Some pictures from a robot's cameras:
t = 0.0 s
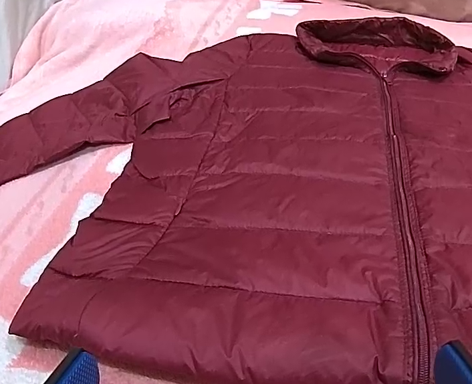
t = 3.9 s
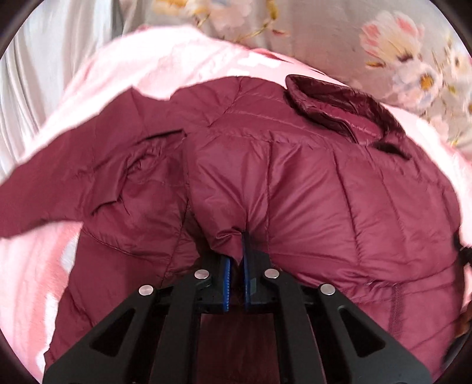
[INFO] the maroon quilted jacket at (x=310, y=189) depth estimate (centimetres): 13.2
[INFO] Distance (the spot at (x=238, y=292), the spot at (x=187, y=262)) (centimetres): 3.7
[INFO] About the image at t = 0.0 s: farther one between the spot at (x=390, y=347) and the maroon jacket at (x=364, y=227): maroon jacket at (x=364, y=227)
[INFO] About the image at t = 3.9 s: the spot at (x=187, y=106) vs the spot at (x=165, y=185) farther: spot at (x=187, y=106)
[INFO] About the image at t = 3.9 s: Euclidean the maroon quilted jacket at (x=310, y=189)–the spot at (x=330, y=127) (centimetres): 13.0
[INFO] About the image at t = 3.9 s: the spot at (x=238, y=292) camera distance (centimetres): 9.1
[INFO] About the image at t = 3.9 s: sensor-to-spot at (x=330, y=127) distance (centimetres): 20.5
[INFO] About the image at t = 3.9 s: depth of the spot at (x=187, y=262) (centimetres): 10.3
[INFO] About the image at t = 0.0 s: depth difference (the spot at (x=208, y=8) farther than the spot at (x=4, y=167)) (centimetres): 29.0
